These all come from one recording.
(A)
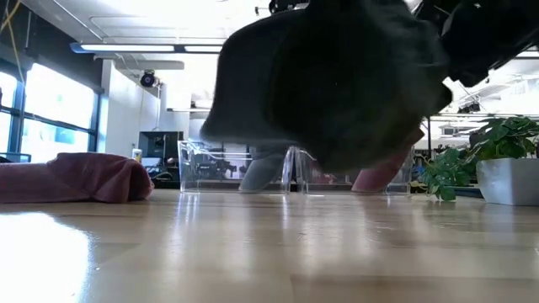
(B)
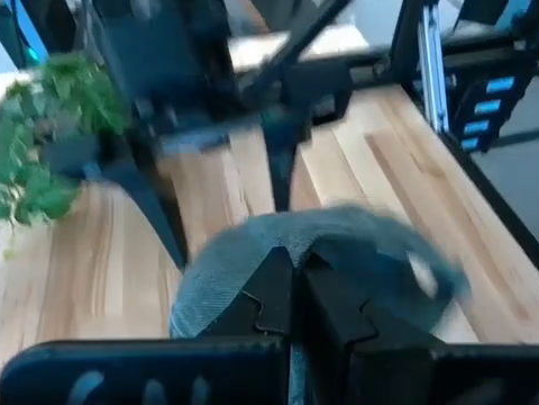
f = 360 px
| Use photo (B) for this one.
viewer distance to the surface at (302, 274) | 8.9 centimeters |
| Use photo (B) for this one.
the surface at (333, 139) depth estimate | 49.0 centimeters |
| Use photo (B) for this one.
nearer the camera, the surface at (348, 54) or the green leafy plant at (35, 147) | the green leafy plant at (35, 147) |
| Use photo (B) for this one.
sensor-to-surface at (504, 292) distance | 35.1 centimeters |
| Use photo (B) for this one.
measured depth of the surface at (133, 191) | 22.7 centimeters |
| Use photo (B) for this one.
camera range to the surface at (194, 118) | 22.4 centimeters |
